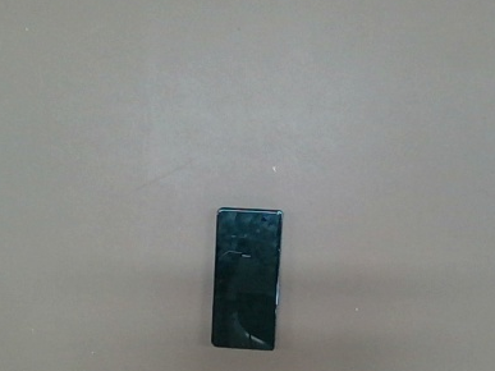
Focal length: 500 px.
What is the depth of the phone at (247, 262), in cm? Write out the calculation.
Actual span ≈ 15.7 cm
Endpoints: (243, 349), (250, 208)
Span in the image = √((250 − 243)² + (349 − 208)²) = 141 px
Depth = focal length × actual span ÷ span in the image = 500 × 15.7 ÷ 141 = 55.7 cm
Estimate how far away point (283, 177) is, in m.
0.543
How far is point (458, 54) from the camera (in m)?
0.521
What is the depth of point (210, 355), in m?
0.570
